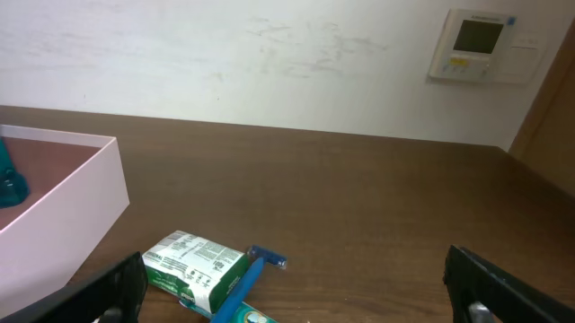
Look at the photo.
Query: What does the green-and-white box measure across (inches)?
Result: roughly 2.1 in
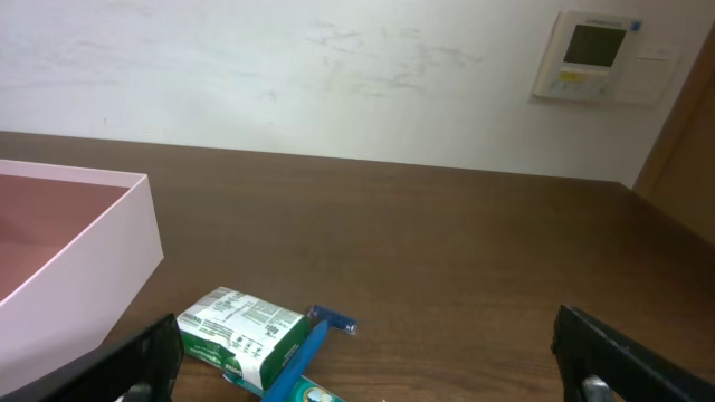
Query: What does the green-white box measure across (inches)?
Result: roughly 2.1 in
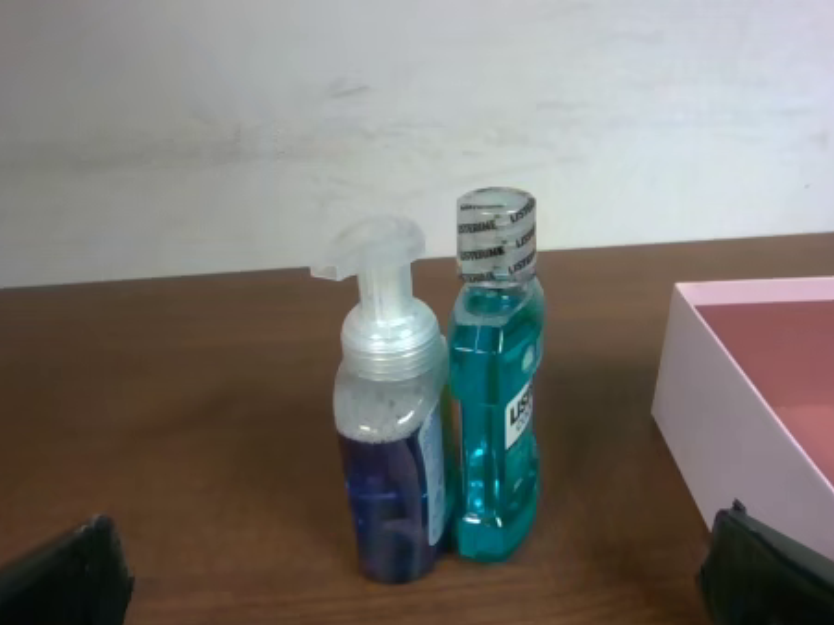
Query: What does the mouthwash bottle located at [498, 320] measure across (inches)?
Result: roughly 1.4 in
